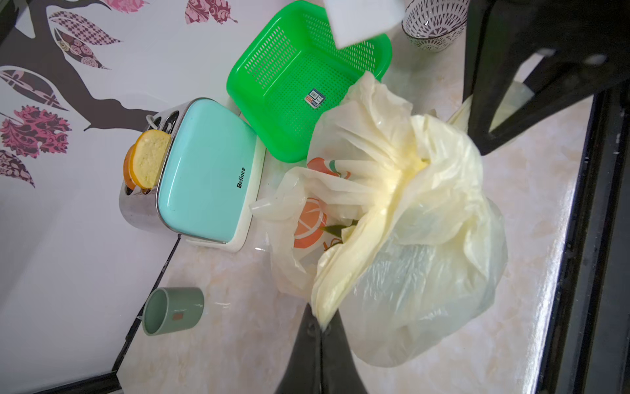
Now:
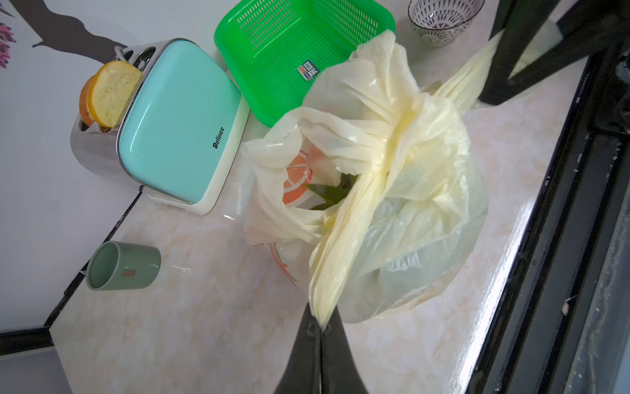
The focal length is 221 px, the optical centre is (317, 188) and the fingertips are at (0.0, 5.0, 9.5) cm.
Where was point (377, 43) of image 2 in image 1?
[361, 85]
